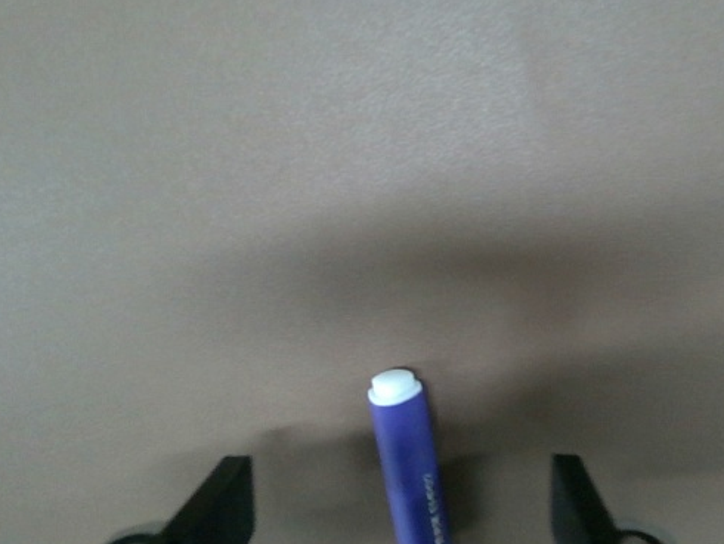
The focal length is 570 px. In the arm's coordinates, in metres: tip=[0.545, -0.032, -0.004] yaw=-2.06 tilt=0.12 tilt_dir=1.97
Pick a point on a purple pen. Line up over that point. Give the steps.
Purple pen: pixel (410, 481)
Going straight down, the gripper lands at: (401, 474)
Error right in the picture ≈ 0.004 m
Error up in the picture ≈ 0.002 m
Picture right, in the arm's axes = (cos(yaw), sin(yaw)) = (cos(-2.06), sin(-2.06)) = (-0.470, -0.883)
Picture up, in the arm's axes = (-sin(yaw), cos(yaw)) = (0.883, -0.470)
Move = error right × picture right + error up × picture up = 0.004 × (-0.470, -0.883) + 0.002 × (0.883, -0.470) = (0.000, -0.004) m
Target = tip + move = (0.545, -0.032) + (0.000, -0.004) = (0.545, -0.036) m
Length of the move = √(0.000² + (-0.004)²) = 0.004 m
Lined up already (within 0.02 m)? 0.004 < 0.02, so yes
